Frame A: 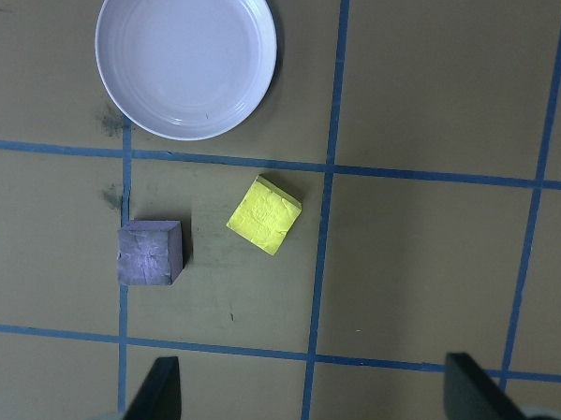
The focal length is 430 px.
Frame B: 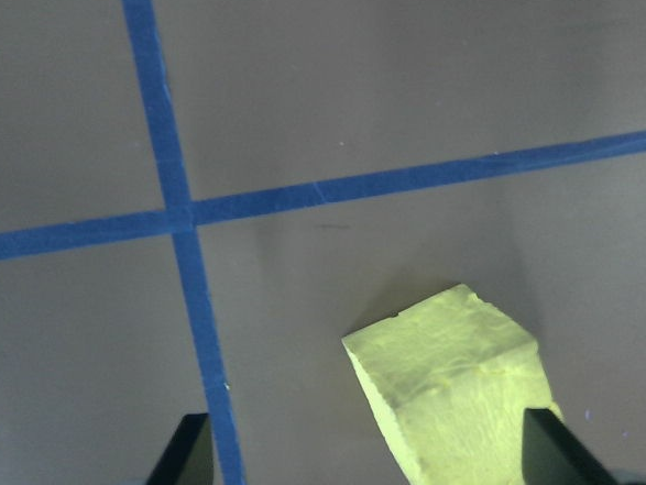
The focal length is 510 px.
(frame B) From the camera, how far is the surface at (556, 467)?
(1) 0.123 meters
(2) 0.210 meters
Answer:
(1) 0.123 meters
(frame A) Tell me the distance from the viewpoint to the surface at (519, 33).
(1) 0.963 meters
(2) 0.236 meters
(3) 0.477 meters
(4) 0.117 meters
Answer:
(3) 0.477 meters
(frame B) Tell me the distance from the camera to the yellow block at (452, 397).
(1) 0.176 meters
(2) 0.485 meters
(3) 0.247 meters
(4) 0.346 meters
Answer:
(1) 0.176 meters
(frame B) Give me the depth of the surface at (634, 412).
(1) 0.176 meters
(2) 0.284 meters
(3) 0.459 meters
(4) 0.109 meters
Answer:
(2) 0.284 meters
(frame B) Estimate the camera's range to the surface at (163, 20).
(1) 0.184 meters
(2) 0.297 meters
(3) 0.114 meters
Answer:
(1) 0.184 meters
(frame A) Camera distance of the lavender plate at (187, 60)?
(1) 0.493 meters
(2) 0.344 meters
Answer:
(1) 0.493 meters
